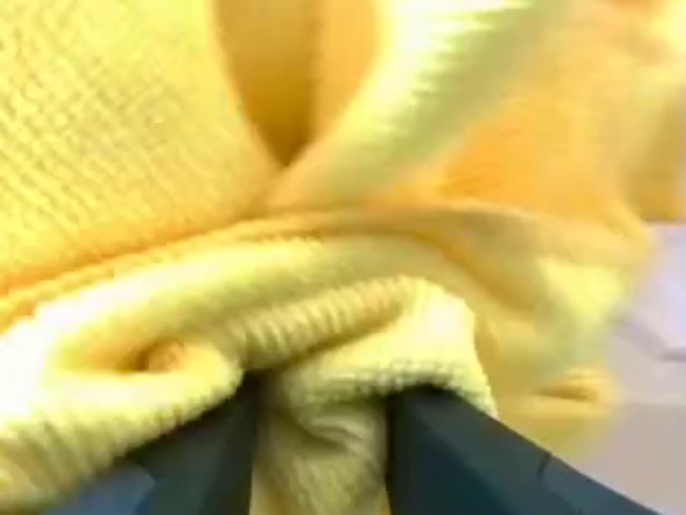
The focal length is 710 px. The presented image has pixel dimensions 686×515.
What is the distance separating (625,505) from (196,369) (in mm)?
48

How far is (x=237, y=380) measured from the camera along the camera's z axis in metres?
0.091

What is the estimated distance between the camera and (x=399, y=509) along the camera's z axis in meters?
0.092

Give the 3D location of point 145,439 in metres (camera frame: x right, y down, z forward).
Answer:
(-0.022, 0.020, 0.075)

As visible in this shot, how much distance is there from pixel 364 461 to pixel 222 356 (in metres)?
0.025

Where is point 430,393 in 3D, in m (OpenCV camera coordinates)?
(0.011, 0.018, 0.093)

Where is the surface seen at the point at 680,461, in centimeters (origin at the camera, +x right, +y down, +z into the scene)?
(12.6, 7.7, 28.1)

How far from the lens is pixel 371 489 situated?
9.9cm

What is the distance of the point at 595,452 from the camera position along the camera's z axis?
0.872 feet

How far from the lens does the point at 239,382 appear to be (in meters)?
0.092

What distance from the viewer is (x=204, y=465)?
0.229 feet

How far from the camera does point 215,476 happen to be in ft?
0.225

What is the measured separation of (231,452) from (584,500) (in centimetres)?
3.6

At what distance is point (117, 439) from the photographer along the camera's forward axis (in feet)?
0.238

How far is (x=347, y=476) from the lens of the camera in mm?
97
